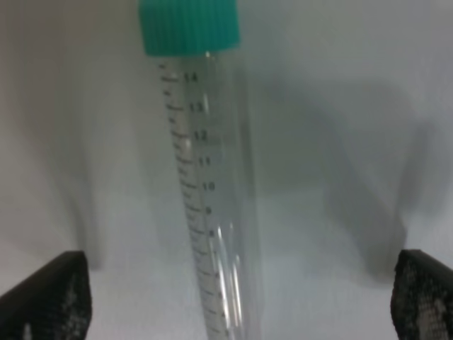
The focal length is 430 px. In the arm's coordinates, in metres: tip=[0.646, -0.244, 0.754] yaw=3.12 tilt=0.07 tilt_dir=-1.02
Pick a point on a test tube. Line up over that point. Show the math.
Test tube: pixel (213, 213)
Going straight down, the gripper lands at: (236, 264)
Offset right in the image ≈ -0.007 m
Offset up in the image ≈ 0.017 m
Image right, in the arm's axes = (cos(yaw), sin(yaw)) = (cos(3.12), sin(3.12)) = (-1.000, 0.022)
Image up, in the arm's axes = (-sin(yaw), cos(yaw)) = (-0.022, -1.000)
Move = offset right × image right + offset up × image up = -0.007 × (-1.000, 0.022) + 0.017 × (-0.022, -1.000) = (0.007, -0.017) m
Goal = tip + move = (0.646, -0.244) + (0.007, -0.017) = (0.653, -0.261) m
Length of the move = √(0.007² + (-0.017)²) = 0.018 m
Lined up to begin with (within 0.02 m)? 0.018 < 0.02, so yes
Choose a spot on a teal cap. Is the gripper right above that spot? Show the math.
Teal cap: pixel (189, 26)
Going straight down, the gripper lands at: (236, 264)
Offset right in the image ≈ -0.012 m
Offset up in the image ≈ 0.066 m
Image right, in the arm's axes = (cos(yaw), sin(yaw)) = (cos(3.12), sin(3.12)) = (-1.000, 0.022)
Image up, in the arm's axes = (-sin(yaw), cos(yaw)) = (-0.022, -1.000)
Move = offset right × image right + offset up × image up = -0.012 × (-1.000, 0.022) + 0.066 × (-0.022, -1.000) = (0.011, -0.066) m
Goal = tip + move = (0.646, -0.244) + (0.011, -0.066) = (0.657, -0.310) m
Length of the move = √(0.011² + (-0.066)²) = 0.067 m
Lined up (within 0.02 m)? 0.067 ≥ 0.02, so no
